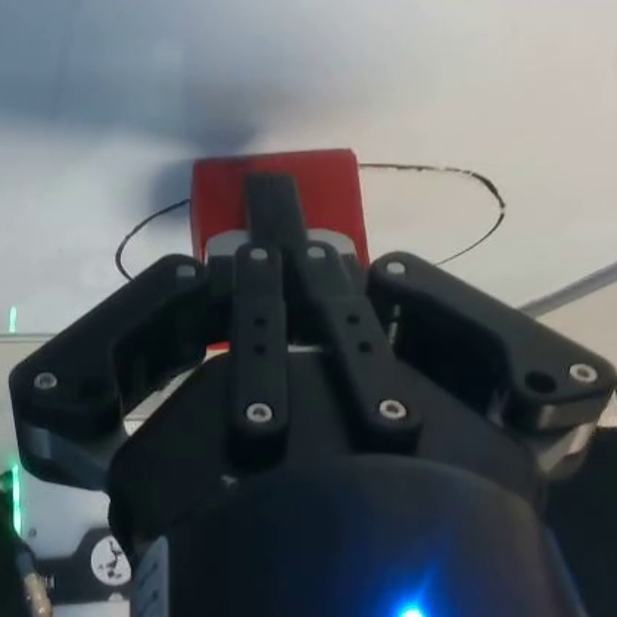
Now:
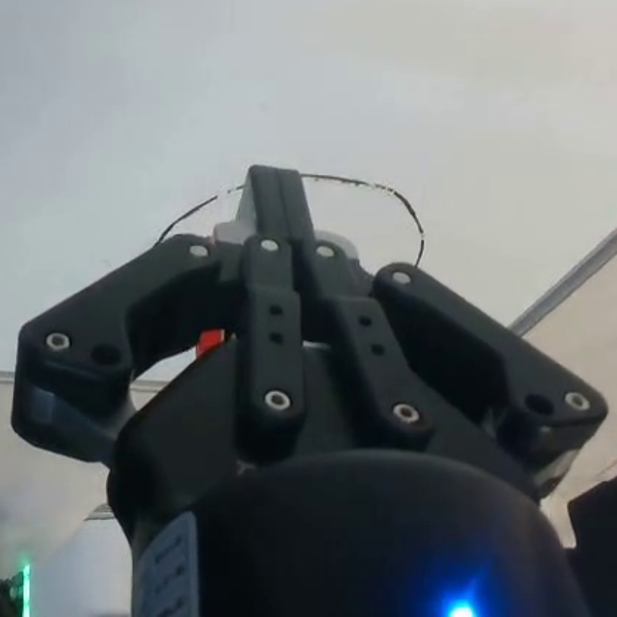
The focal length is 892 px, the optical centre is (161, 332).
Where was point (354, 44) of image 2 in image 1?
[437, 16]
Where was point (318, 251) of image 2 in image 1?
moved
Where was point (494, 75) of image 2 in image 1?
out of view
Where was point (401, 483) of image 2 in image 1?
on the gripper
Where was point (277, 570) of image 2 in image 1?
on the gripper
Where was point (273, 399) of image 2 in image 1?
moved
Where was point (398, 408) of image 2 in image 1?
moved
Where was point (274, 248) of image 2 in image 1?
moved
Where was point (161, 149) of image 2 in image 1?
[124, 146]
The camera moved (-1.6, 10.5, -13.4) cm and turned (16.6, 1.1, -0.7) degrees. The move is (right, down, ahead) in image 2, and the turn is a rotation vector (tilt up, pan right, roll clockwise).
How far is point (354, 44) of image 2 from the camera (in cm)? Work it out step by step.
Same point in image 1: (437, 16)
Lens distortion: small
Without the rotation = (437, 16) rotated by (-16.6, -1.1, 0.7) degrees = (406, 291)
Disparity in y = 291 − 44 = 247 px
Pixels from centre = 291 − 332 = -41 px
Depth = (focal length × move down − pixels from centre × move ahead) / disparity = (892 × 10.5 − (-41) × (-13.4)) / 247 = (9366 − 549.4) / 247 = 8816.6 / 247 = 35.7 cm
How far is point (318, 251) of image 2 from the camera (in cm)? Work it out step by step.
Same point in image 1: it moved, so can't triangulate
Estimated depth ≈ 19.3 cm
